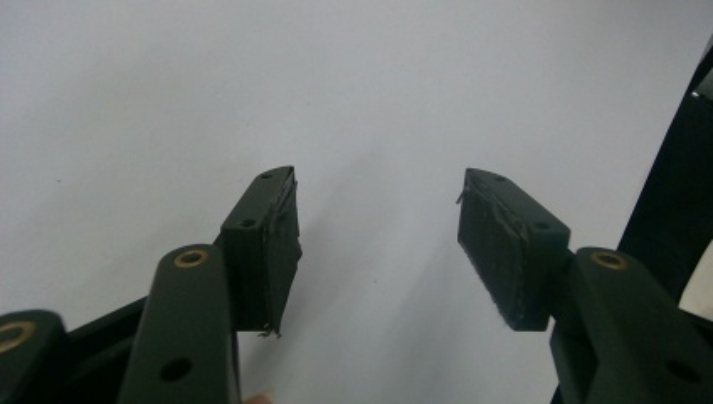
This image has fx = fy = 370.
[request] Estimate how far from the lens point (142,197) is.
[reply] 12.9 centimeters
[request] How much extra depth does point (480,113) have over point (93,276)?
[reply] 4.9 centimeters
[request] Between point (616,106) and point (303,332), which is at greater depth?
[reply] point (616,106)
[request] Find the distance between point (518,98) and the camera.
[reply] 17.5 centimeters
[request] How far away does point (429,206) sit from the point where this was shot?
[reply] 14.9 centimeters
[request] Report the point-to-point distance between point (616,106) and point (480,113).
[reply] 7.9 centimeters
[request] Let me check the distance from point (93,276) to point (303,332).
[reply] 7.1 centimeters
